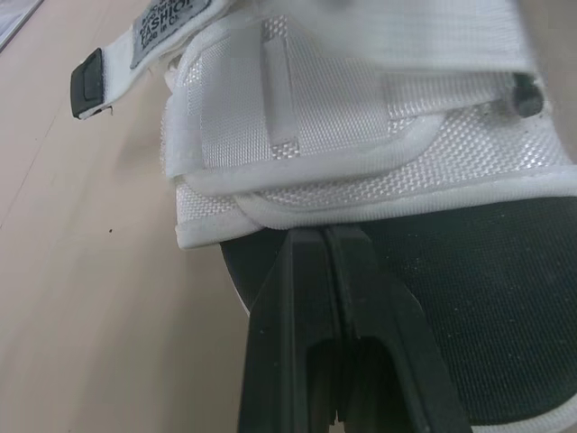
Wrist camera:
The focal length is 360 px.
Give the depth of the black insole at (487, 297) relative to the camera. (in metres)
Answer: about 0.079 m
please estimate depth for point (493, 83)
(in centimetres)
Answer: about 7.5 cm
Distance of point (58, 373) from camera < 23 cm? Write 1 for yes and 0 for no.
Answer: 1
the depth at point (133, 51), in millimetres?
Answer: about 126 mm
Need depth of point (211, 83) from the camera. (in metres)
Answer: about 0.105 m
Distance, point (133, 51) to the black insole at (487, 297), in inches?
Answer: about 5.4 in
